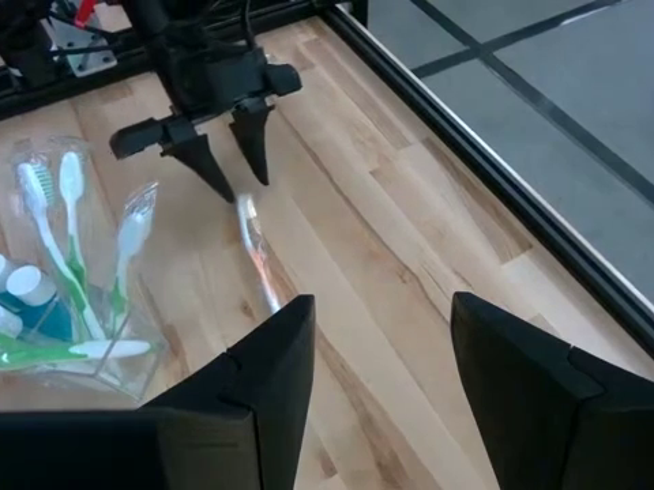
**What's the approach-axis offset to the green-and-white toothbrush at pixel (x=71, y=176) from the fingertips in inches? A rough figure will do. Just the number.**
7

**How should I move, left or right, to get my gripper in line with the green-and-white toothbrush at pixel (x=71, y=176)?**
left

